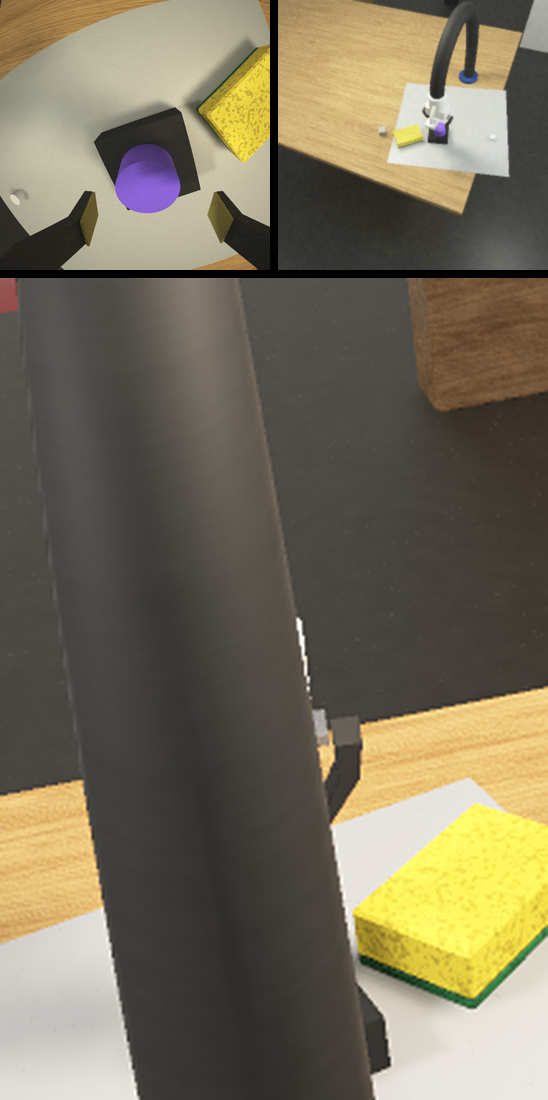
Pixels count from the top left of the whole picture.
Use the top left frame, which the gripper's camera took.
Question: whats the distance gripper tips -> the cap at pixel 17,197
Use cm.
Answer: 22.8 cm.

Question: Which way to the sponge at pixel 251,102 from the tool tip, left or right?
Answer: Right.

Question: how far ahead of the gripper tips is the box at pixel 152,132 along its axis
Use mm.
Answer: 64 mm.

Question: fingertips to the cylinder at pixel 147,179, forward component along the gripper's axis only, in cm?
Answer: 3.2 cm.

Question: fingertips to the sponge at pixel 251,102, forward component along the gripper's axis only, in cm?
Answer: 5.9 cm.

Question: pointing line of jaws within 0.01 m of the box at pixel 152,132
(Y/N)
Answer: N.

